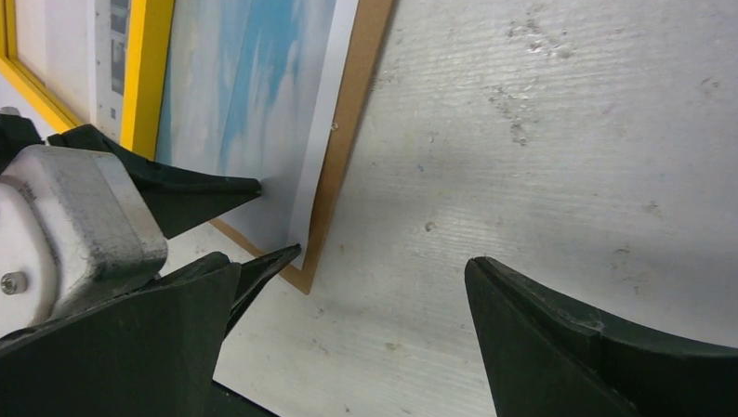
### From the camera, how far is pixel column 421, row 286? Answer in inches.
About 8.8 inches from the camera.

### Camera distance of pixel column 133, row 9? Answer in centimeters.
Depth: 28.5 centimeters.

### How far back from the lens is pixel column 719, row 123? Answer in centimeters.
Pixel column 719, row 123 sits about 14.3 centimeters away.

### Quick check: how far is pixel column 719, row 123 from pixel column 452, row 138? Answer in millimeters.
Around 99 millimeters, point to point.

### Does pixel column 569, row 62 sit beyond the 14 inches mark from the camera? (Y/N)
N

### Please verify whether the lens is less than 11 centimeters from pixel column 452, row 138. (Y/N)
N

